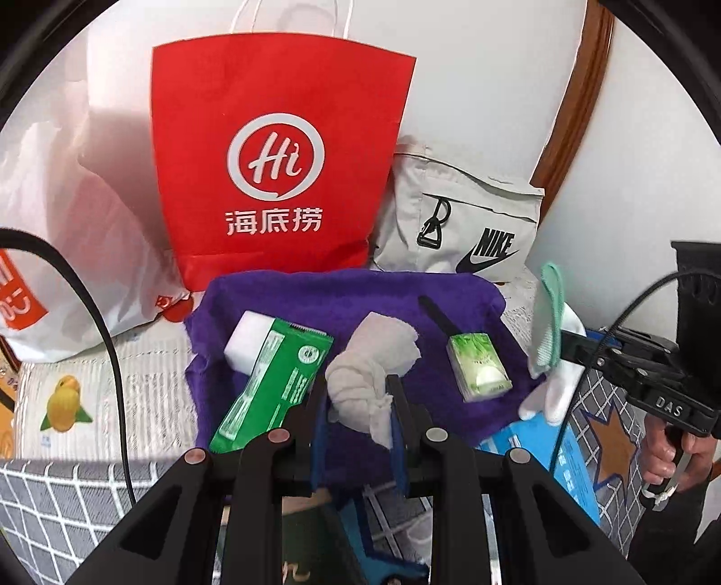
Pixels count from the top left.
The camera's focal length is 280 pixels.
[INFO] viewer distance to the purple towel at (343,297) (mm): 315
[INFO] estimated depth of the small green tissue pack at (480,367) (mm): 264
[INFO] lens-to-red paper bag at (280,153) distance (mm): 204
